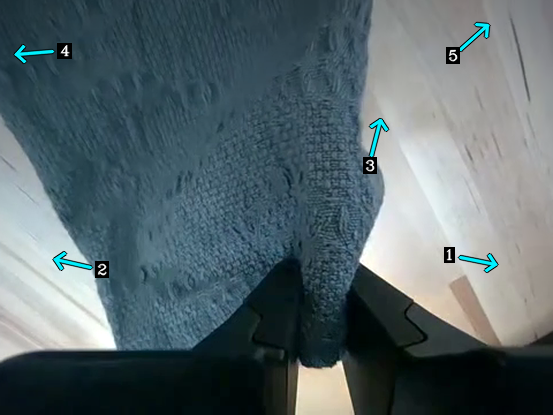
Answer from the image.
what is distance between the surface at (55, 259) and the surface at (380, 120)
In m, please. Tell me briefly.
I get 0.128 metres.

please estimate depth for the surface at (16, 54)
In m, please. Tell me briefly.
About 0.108 metres.

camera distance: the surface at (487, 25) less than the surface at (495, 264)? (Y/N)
Y

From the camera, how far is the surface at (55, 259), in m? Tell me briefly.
Roughly 0.138 metres from the viewpoint.

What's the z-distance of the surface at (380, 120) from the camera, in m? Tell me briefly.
0.129 metres.

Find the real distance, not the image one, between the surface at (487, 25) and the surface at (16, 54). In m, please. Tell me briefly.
They're about 0.146 metres apart.

